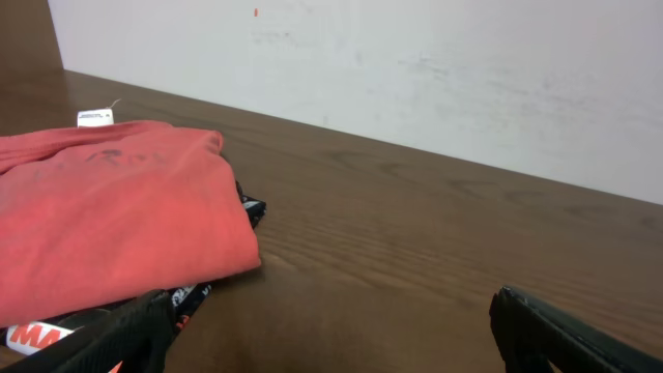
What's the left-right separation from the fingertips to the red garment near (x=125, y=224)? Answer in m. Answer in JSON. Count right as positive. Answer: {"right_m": -0.143}
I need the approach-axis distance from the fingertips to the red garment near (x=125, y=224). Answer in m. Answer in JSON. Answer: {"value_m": 0.125}
